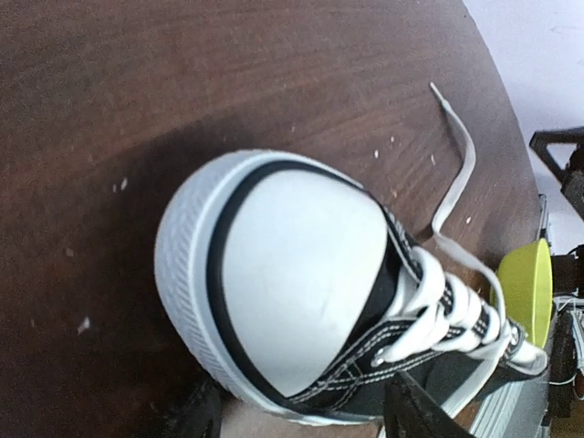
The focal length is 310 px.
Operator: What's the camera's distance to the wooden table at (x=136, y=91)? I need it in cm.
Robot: 9.4 cm
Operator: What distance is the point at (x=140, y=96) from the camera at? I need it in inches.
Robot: 3.7 in
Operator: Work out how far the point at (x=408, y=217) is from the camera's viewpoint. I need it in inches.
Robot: 7.0 in
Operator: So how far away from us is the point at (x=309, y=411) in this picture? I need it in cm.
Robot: 8.1 cm
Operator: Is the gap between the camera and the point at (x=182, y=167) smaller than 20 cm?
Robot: Yes
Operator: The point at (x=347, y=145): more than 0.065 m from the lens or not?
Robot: Yes
